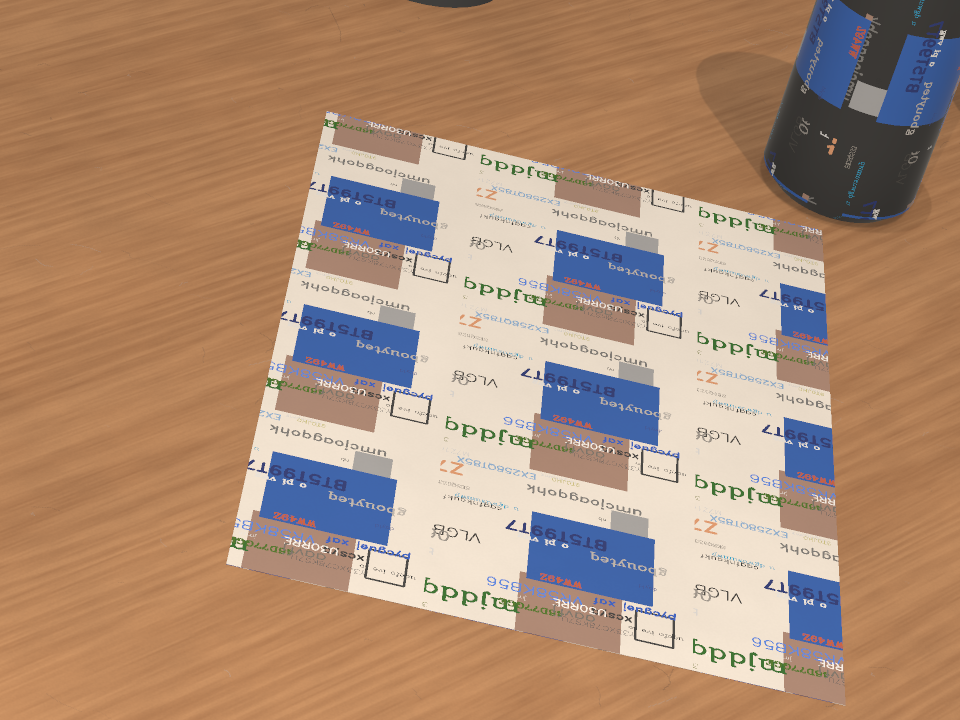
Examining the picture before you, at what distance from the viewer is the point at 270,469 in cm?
101.7

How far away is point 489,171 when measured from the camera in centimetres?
120.7

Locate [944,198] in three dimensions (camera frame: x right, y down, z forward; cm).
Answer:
(19.9, -6.9, 127.8)

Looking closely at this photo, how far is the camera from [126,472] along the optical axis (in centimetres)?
99.8

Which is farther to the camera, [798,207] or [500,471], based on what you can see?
[798,207]

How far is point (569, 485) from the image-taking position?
1049 millimetres

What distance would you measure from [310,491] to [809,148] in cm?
31.6

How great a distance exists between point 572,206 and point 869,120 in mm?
126

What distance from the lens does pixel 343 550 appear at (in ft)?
3.251

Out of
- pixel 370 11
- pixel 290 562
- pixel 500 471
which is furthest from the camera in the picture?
pixel 370 11

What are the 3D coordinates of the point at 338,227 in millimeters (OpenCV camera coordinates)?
(-54, -51, 1148)

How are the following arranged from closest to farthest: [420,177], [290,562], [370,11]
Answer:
[290,562], [420,177], [370,11]

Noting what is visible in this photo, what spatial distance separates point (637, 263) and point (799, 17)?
0.253 metres

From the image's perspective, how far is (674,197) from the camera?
122.5 centimetres

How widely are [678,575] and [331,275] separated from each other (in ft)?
0.623

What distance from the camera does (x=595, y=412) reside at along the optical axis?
1.089 meters

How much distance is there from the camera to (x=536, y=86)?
127.3 centimetres

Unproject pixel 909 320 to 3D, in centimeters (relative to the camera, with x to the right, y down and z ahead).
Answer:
(17.2, -1.6, 119.1)

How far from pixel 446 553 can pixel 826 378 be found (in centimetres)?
20.9

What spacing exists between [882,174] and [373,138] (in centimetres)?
20.9

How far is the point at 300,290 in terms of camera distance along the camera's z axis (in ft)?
3.633

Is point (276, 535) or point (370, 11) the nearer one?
point (276, 535)
